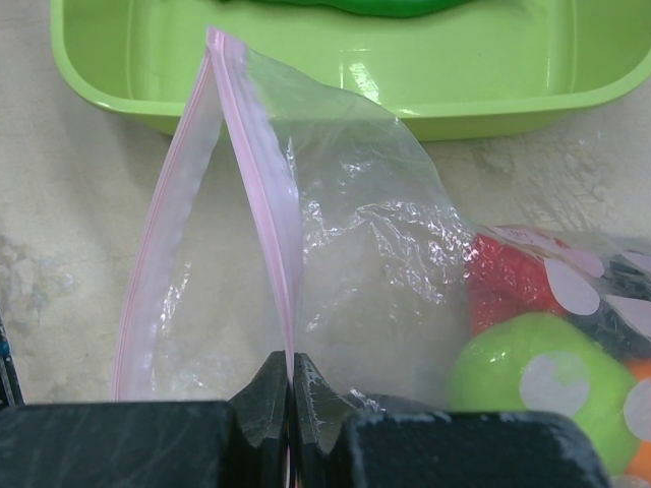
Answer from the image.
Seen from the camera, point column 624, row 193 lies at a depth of three hundred six millimetres.
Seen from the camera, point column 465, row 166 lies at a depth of three hundred twelve millimetres.
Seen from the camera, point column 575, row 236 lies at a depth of two hundred ninety-four millimetres.
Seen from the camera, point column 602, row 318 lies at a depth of one hundred ninety-one millimetres.
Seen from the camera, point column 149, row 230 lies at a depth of one hundred seventy-five millimetres.
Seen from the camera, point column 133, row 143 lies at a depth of three hundred twenty millimetres.
